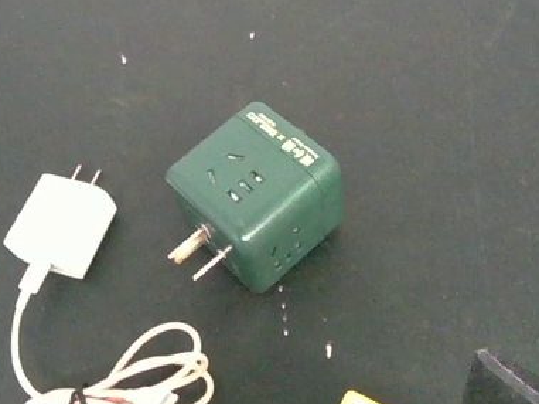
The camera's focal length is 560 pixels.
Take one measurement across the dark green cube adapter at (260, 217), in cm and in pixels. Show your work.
Actual size ≈ 6.9 cm
Opposite edges: (196, 146), (298, 260)
Size in pixels = √((298 − 196)² + (260 − 146)²) = 153 px
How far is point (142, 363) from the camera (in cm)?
22.4
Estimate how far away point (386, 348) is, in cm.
24.0
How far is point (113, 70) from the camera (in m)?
0.364
